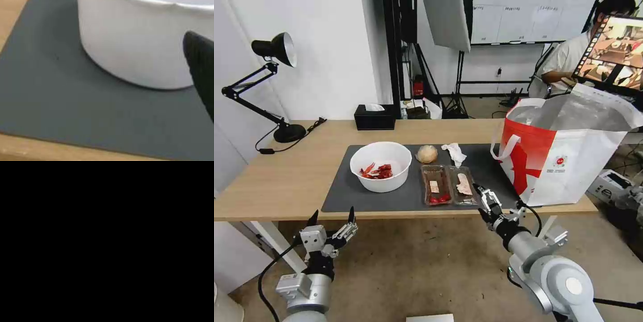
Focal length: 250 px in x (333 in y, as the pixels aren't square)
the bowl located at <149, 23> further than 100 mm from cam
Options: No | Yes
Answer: Yes
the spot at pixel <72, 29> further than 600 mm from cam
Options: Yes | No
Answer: No
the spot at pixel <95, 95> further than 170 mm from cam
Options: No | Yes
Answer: Yes
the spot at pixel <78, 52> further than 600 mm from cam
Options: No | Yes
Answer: No
